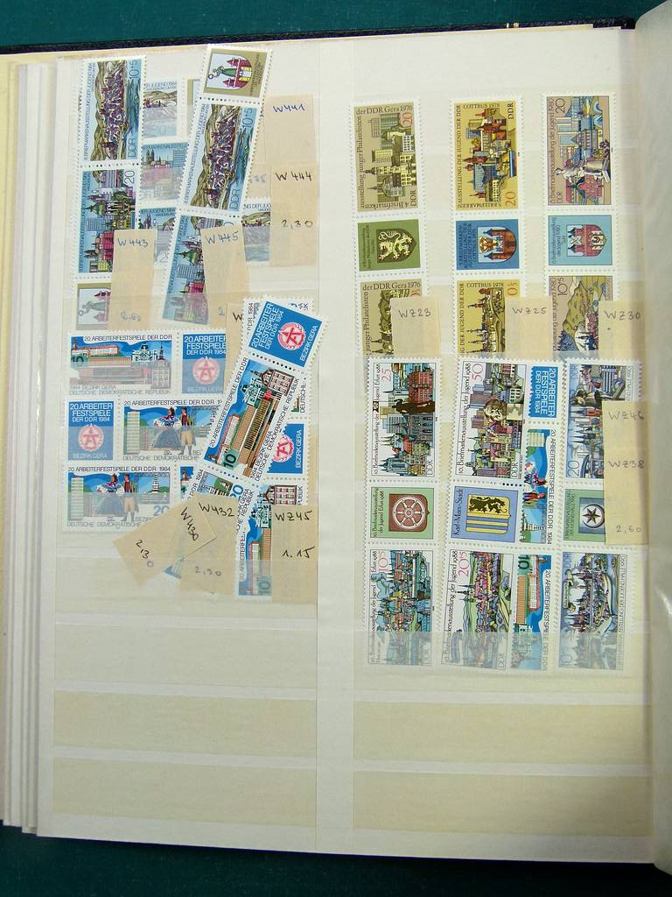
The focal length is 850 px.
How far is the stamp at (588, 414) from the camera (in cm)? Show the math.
Endpoints: (601, 364), (598, 478)
Actual span ≈ 4.0 cm
Span in pixels = sqrt((601 - 598)^2 + (478 - 364)^2) = 114 px
Distance from the camera = focal length * actual span / span in pixels = 850 * 4.0 / 114 = 29.8 cm
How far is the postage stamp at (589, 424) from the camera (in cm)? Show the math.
Endpoints: (601, 364), (597, 479)
Actual span ≈ 4.0 cm
Span in pixels = sqrt((601 - 597)^2 + (479 - 364)^2) = 115 px
Distance from the camera = focal length * actual span / span in pixels = 850 * 4.0 / 115 = 29.6 cm
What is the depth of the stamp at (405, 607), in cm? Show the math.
Endpoints: (400, 549), (400, 665)
Actual span ≈ 4.0 cm
Span in pixels = 665 - 549 = 116 px
Distance from the camera = focal length * actual span / span in pixels = 850 * 4.0 / 116 = 29.3 cm
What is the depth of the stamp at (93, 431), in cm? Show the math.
Endpoints: (90, 400), (90, 461)
Actual span ≈ 2.3 cm
Span in pixels = 461 - 400 = 61 px
Distance from the camera = focal length * actual span / span in pixels = 850 * 2.3 / 61 = 32.0 cm
